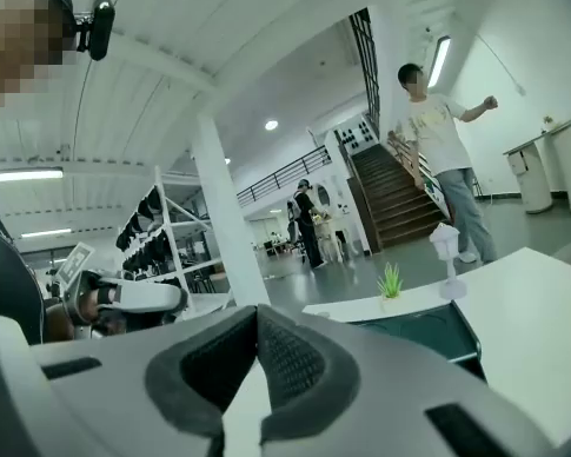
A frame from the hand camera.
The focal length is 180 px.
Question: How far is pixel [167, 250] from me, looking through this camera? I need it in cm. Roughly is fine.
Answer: 130 cm

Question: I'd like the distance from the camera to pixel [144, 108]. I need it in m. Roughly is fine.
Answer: 1.37 m

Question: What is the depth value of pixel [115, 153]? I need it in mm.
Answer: 1703 mm

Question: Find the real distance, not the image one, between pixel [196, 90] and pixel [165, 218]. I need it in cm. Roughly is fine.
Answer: 150 cm

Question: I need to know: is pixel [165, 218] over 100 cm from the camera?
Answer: yes

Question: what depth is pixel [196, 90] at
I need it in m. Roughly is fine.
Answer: 1.50 m

